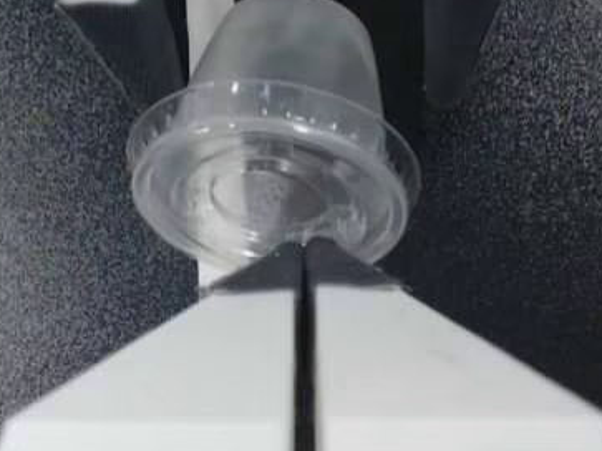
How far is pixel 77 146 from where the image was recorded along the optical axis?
0.19 m

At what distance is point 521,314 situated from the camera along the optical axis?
184 mm

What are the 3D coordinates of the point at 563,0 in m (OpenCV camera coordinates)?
(0.048, -0.041, 0.194)

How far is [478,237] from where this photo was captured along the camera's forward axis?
0.613 feet

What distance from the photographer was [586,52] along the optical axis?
7.57 inches

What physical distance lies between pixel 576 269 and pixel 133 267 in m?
0.08

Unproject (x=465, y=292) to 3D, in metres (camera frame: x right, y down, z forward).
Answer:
(0.029, 0.012, 0.185)

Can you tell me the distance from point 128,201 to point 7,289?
0.03 meters

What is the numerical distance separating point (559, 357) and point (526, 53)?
0.06 meters

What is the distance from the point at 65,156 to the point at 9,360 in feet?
0.12

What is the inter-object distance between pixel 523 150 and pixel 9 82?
0.10 meters

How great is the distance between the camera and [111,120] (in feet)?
0.63

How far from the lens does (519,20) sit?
194 mm

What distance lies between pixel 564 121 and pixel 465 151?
0.02m

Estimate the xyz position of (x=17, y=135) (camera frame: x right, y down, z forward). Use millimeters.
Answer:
(-52, -17, 193)

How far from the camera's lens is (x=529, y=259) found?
0.19 metres

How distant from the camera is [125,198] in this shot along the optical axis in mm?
190

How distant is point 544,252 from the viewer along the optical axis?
0.610 feet
